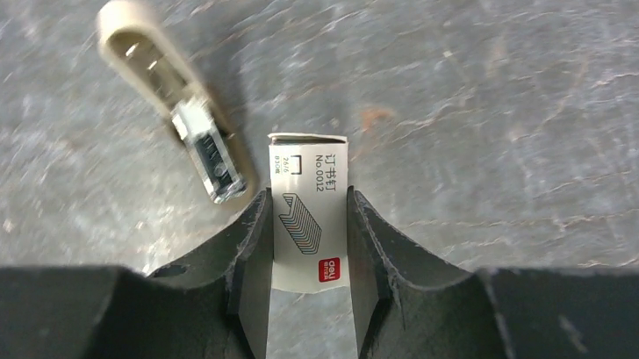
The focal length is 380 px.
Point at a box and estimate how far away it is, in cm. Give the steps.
Location: (308, 156)
Endpoints: (308, 135), (310, 293)
Apparent size = sqrt((310 - 308)^2 + (293 - 135)^2) = 158 px
True size ≈ 5.8 cm
Distance from the camera = focal length * true size / apparent size = 380 * 5.8 / 158 = 13.9 cm
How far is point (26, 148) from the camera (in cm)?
20.7
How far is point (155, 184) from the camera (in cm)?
20.9
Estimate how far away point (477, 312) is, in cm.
3.6
